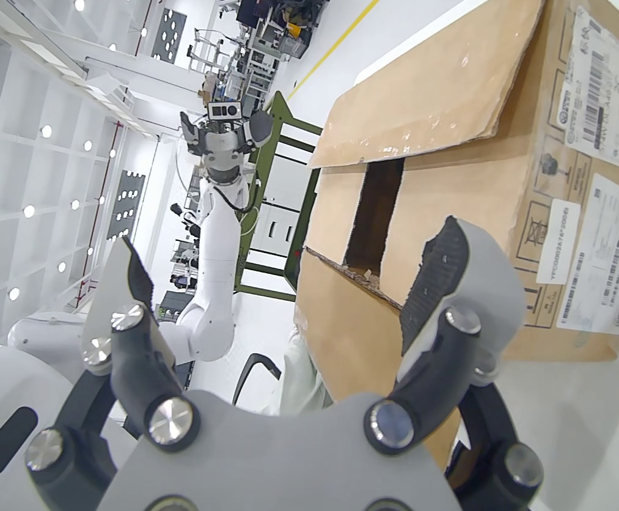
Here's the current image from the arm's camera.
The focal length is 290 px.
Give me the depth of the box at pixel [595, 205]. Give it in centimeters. 17.7
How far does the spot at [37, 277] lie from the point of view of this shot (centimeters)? 515.2
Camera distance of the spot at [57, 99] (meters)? 4.420
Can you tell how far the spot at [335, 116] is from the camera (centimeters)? 41.3
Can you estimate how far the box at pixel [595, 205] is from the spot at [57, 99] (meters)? 6.839
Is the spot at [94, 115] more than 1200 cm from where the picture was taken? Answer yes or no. No
